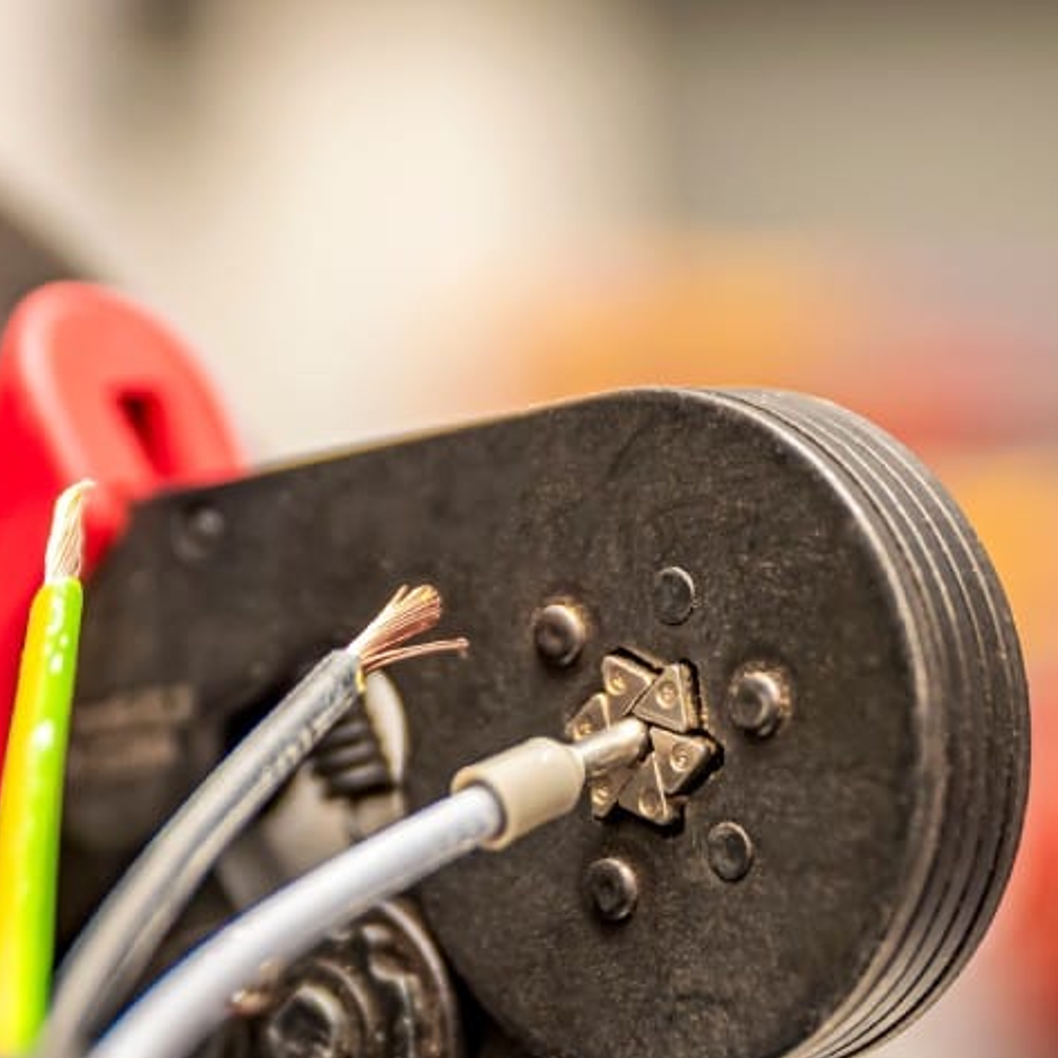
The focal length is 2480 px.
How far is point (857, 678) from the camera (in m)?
0.164
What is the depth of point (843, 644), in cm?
16.5
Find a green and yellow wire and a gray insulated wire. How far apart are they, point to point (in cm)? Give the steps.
Green and yellow wire: pixel (32, 805), depth ≈ 16.4 cm
Gray insulated wire: pixel (279, 944), depth ≈ 15.0 cm
Difference in the image plane ≈ 2.1 cm
Depth difference = 16.4 - 15.0 = 1.4 cm
Straight-line distance = √(difference in the image plane² + depth difference²) = √(2.1² + 1.4²) = 2.5 cm
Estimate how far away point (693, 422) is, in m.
0.169
